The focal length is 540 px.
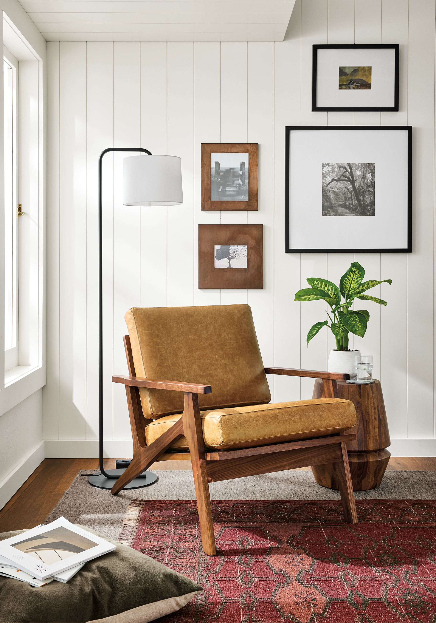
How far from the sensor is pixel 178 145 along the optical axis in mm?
3146

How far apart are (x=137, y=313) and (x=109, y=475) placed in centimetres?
91

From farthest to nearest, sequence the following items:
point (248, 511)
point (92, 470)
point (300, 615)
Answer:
point (92, 470) > point (248, 511) > point (300, 615)

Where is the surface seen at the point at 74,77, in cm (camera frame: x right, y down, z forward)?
(-83, -135, 312)

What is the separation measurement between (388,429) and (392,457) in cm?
65

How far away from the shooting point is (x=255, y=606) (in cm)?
159

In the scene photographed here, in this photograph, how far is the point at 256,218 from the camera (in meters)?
3.18

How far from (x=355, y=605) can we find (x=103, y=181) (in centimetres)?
251

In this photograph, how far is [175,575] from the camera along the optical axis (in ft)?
5.11

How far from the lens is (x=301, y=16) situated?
123 inches

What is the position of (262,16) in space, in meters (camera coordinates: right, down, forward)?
(0.23, -1.55, 2.85)

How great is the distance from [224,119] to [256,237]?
708mm

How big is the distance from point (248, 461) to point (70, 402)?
1.55 metres

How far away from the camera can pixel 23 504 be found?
2430mm

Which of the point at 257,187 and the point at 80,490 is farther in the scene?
the point at 257,187

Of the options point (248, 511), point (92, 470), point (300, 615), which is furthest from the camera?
point (92, 470)

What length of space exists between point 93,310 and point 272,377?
1.12 m

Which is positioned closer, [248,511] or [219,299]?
[248,511]

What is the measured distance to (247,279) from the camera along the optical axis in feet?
10.4

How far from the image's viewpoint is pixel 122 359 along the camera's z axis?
10.5 ft

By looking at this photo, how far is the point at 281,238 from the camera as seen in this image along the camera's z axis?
319 cm

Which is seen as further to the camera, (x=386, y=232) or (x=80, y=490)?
(x=386, y=232)

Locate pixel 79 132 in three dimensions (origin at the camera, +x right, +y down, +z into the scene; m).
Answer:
(-0.80, -1.04, 3.13)
